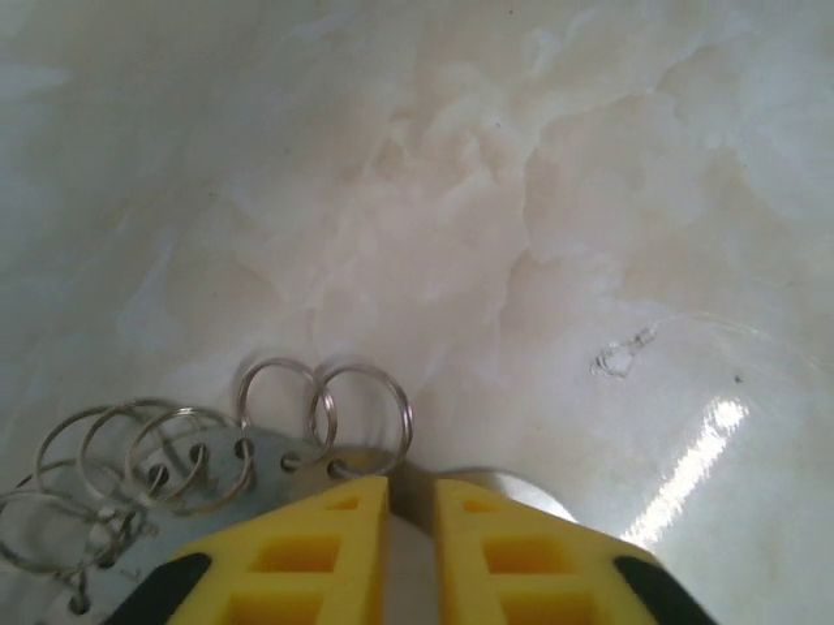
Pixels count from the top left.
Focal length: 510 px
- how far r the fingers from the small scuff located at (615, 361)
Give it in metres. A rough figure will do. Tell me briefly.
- Looks like 0.05 m.
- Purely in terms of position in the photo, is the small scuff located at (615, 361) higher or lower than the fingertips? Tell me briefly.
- The small scuff located at (615, 361) is higher in the photo.
